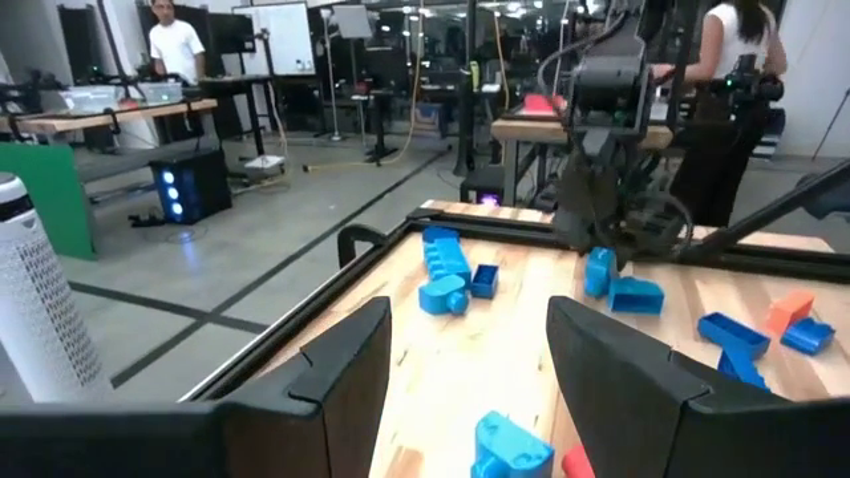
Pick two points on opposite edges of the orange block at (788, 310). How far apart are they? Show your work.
Physical size: about 7.1 cm
Edge pixels: (766, 326), (812, 294)
Apparent size = sqrt((812 - 766)^2 + (326 - 294)^2) = 56 px
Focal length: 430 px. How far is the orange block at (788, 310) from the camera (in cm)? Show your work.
Depth = focal length * physical size / apparent size = 430 * 7.1 / 56 = 54.5 cm
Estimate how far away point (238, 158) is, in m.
4.428
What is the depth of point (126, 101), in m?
2.969
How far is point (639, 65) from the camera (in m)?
0.428
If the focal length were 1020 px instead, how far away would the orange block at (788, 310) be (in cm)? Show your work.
Depth = focal length * physical size / apparent size = 1020 * 7.1 / 56 = 129.3 cm
